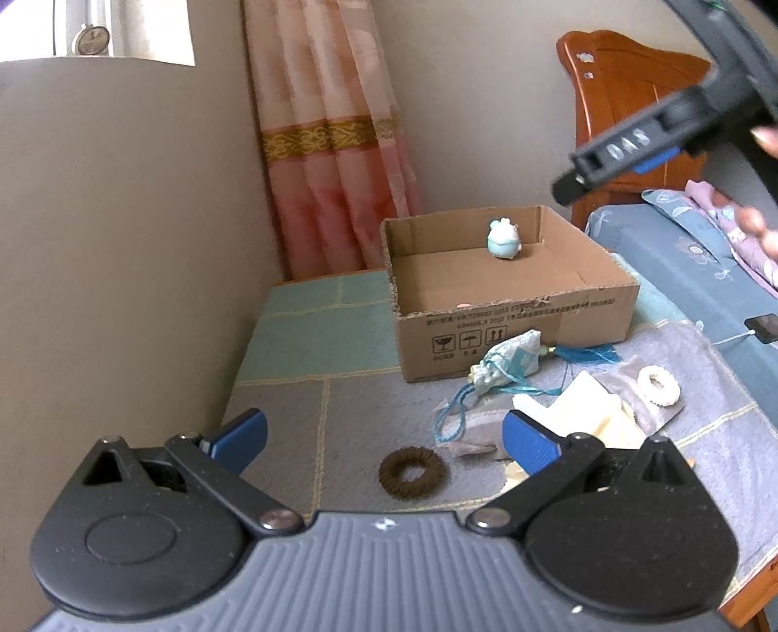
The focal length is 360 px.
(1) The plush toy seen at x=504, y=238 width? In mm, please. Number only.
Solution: 47
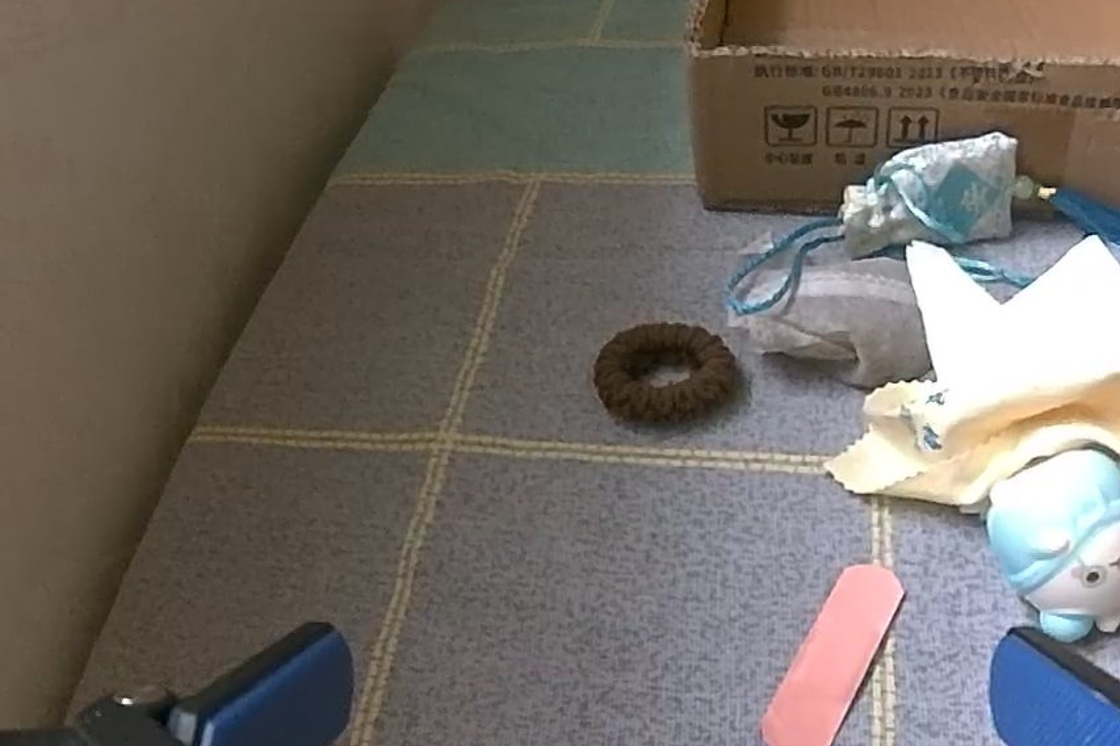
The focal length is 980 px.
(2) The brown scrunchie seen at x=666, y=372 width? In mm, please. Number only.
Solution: 49
